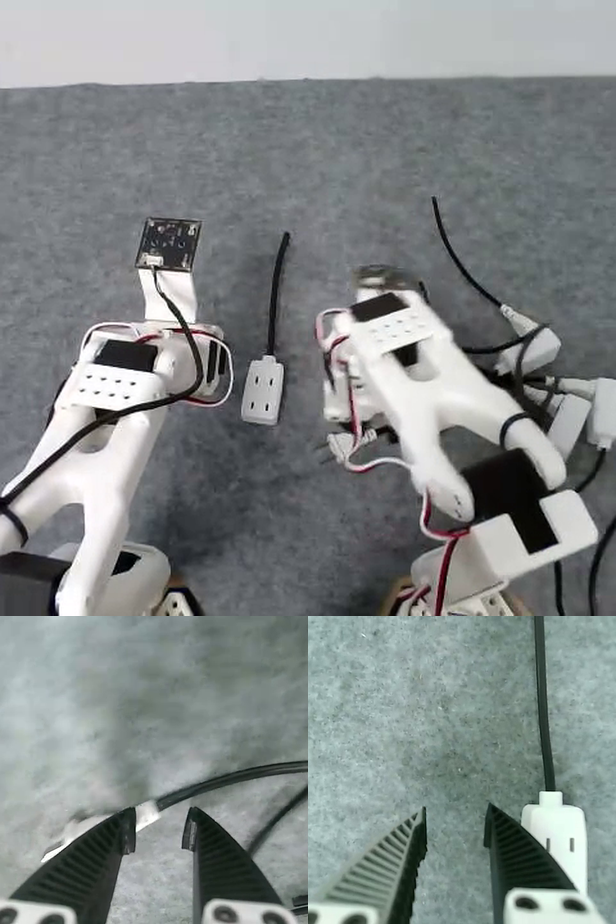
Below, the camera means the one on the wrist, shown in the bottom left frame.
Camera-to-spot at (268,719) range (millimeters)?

111 mm

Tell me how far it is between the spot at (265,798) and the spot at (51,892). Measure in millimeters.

97 mm

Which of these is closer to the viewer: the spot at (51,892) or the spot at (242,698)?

The spot at (51,892)

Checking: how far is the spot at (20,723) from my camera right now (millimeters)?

109 mm

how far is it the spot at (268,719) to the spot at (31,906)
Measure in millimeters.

98 mm

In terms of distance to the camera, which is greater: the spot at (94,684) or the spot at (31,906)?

The spot at (94,684)

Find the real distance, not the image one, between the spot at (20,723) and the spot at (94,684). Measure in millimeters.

33 mm

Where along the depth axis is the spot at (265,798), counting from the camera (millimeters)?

134 mm

